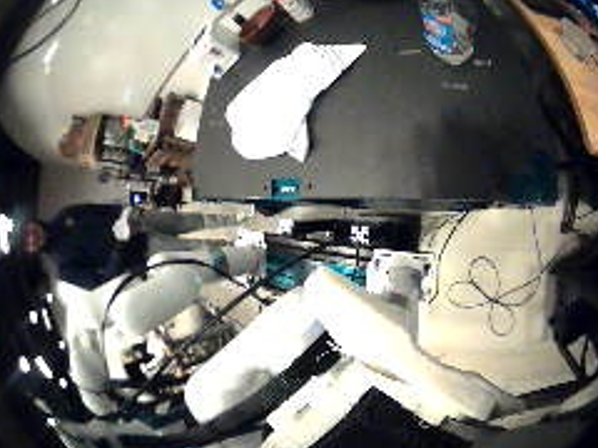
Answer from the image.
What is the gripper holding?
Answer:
The gripper doesn't appear to be holding anything.
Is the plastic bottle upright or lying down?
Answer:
Upright
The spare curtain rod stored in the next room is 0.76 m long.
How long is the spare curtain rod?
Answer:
0.76 m
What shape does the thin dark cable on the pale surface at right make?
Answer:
Flower-like loops
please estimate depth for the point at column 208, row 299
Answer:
Close to 2.345 m.
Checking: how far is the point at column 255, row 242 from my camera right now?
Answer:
0.615 m.
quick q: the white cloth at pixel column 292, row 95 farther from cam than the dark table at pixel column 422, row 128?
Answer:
yes
